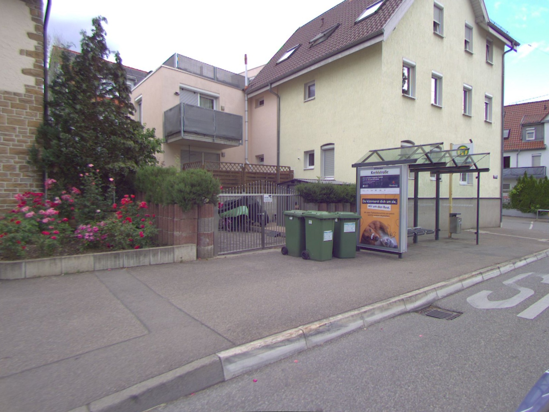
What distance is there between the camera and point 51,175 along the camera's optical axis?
399 inches

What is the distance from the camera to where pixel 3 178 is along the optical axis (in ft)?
30.7

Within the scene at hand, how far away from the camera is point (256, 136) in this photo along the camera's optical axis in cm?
1912

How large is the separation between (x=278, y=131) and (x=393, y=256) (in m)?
10.8

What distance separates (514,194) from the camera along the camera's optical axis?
94.2 feet

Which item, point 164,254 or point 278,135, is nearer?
point 164,254

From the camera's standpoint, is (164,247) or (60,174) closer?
(164,247)

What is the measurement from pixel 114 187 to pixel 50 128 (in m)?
2.35

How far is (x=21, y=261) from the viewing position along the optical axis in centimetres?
559

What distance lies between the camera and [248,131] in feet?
63.4

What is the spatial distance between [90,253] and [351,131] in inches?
408

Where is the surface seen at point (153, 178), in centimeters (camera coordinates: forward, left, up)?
(879, 309, 69)

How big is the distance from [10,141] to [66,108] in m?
1.82

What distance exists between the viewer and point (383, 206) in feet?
27.5

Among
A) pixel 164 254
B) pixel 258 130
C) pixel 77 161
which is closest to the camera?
pixel 164 254

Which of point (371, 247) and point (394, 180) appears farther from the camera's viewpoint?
point (371, 247)

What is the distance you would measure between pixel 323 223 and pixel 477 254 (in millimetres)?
4219

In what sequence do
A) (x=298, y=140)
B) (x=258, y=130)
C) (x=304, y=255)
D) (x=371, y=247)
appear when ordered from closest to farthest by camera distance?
(x=304, y=255) → (x=371, y=247) → (x=298, y=140) → (x=258, y=130)

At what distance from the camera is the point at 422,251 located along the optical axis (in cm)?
894

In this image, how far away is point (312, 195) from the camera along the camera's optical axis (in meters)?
9.98

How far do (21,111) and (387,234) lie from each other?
33.9 feet

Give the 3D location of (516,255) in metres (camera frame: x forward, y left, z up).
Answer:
(8.52, -6.16, -1.22)

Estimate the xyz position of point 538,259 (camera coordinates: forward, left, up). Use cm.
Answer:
(892, -705, -136)
